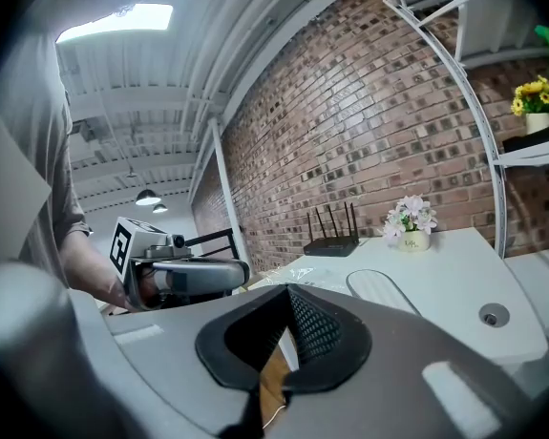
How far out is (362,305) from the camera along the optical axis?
0.067 m

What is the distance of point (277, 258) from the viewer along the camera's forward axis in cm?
147.9

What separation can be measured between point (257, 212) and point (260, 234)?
25.6cm

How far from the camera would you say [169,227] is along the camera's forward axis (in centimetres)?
372.2

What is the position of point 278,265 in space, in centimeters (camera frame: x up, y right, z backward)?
(-49.5, 3.6, -149.7)

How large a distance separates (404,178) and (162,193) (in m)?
5.022

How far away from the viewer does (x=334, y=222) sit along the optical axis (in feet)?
2.571

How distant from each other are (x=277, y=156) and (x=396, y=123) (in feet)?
2.889

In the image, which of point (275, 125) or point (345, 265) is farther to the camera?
point (275, 125)

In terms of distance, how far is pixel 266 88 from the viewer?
1027 millimetres

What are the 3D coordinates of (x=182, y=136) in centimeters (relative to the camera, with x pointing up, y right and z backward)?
(159.0, -183.9, -235.5)

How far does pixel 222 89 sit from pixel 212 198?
1.961 meters

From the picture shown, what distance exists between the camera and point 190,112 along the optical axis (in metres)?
1.657

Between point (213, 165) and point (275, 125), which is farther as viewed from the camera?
point (213, 165)

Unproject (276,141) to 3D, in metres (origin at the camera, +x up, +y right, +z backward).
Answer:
(0.648, 0.007, -1.101)

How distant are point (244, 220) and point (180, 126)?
5.629ft

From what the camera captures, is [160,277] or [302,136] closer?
[160,277]

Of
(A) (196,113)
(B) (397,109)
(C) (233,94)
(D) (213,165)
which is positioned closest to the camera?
(B) (397,109)

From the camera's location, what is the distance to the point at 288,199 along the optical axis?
1145 mm

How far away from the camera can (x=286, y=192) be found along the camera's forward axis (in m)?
1.142

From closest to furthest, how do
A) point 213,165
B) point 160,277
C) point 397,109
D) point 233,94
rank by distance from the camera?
1. point 160,277
2. point 397,109
3. point 233,94
4. point 213,165

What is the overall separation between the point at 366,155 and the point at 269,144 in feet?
2.746

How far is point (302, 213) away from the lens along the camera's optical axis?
1063 millimetres
